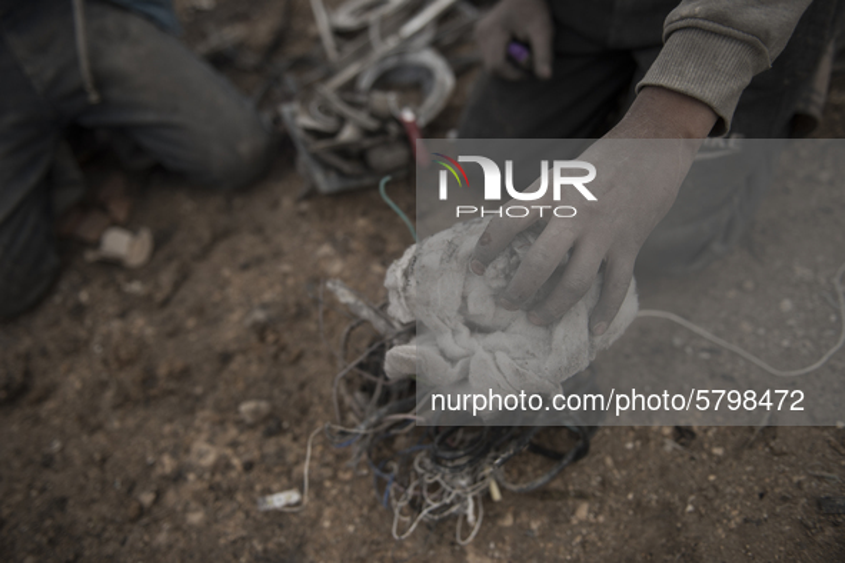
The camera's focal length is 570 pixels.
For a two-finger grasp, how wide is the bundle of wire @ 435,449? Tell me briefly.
The bundle of wire @ 435,449: about 182mm.
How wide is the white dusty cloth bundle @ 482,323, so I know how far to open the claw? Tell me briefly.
157mm
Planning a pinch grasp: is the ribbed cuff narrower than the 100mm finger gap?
Yes.
